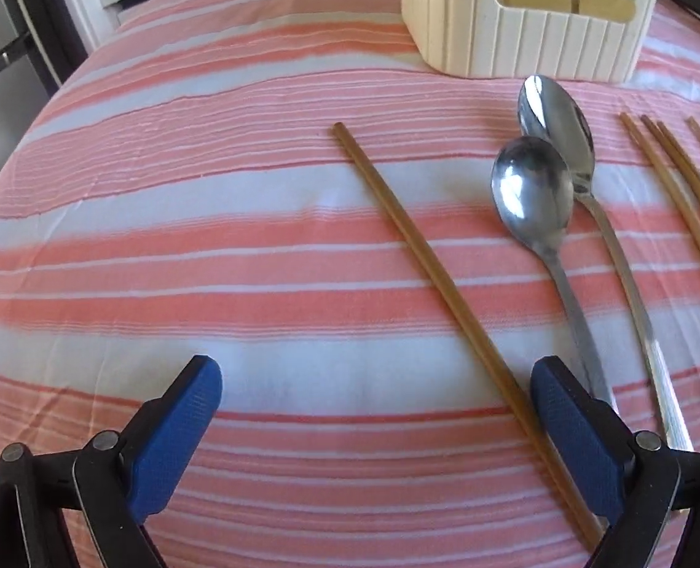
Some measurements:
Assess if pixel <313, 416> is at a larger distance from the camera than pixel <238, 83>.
No.
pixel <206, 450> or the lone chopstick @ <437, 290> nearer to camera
pixel <206, 450>
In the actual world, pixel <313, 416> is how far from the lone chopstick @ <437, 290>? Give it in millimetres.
59
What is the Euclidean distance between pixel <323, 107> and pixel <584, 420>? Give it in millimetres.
183
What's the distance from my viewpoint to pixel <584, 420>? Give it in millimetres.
74
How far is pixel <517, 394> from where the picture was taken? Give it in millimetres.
107
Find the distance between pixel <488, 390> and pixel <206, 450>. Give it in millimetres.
91
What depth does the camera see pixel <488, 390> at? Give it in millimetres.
109
